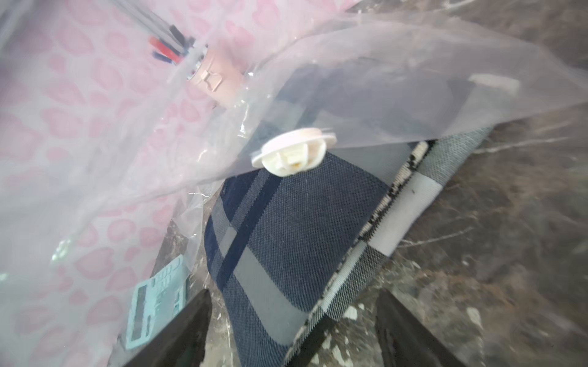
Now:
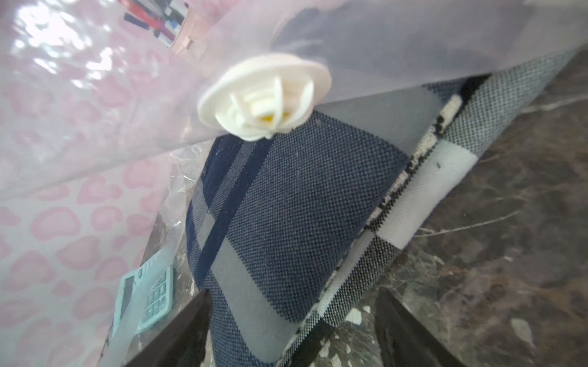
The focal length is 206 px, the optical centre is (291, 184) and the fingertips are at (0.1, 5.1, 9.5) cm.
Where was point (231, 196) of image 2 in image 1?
[251, 212]
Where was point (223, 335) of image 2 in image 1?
[245, 326]
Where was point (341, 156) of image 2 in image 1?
[340, 184]
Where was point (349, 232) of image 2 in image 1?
[347, 241]
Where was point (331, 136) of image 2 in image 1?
[332, 168]
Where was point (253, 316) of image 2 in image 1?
[272, 308]
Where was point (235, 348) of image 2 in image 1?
[256, 335]
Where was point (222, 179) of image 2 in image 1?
[242, 198]
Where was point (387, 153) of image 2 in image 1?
[373, 183]
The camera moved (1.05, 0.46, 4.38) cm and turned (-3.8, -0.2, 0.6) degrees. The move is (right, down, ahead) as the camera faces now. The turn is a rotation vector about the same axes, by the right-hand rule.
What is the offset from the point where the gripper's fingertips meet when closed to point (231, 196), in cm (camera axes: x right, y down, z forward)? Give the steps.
Same point in image 1: (251, 212)
Lens distortion: small
Without the rotation = (251, 212) rotated by (3.8, 0.2, -0.6) degrees = (252, 199)
Disparity in x = 252 - 231 = 21 px
Pixels from centre = 252 - 291 = -39 px
Depth = (focal length · move right - pixels from centre · move ahead) / disparity = (206 · 1.05 - (-39) · 4.38) / 21 = (216.3 - (-170.82)) / 21 = 387.12 / 21 = 18.4 cm
Right of the camera = (x - centre x) · depth / focal length = (231 - 291) · 18.4 / 206 = -5.4 cm
Down from the camera = (y - centre y) · depth / focal length = (196 - 184) · 18.4 / 206 = 1.1 cm
Offset = (right, down, depth) - fingertips = (-5.4, 1.1, 18.4) - (0.1, 5.1, 9.5) = (-5.5, -4.0, 8.9) cm
Between the fingers? no
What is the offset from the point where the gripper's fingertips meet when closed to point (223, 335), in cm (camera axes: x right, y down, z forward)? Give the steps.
Same point in image 1: (245, 326)
Lens distortion: small
Without the rotation = (245, 326) rotated by (3.8, 0.2, -0.6) degrees = (249, 307)
Disparity in y = 307 - 335 = -28 px
Pixels from centre = 307 - 184 = 123 px
Depth = (focal length · move down - pixels from centre · move ahead) / disparity = (206 · 0.46 - 123 · 4.38) / (-28) = (94.76 - 538.74) / (-28) = -443.98 / (-28) = 15.9 cm
Right of the camera ≈ -5.3 cm
Down from the camera ≈ 10.9 cm
Offset = (right, down, depth) - fingertips = (-5.3, 10.9, 15.9) - (0.1, 5.1, 9.5) = (-5.4, 5.8, 6.4) cm
Between the fingers? no
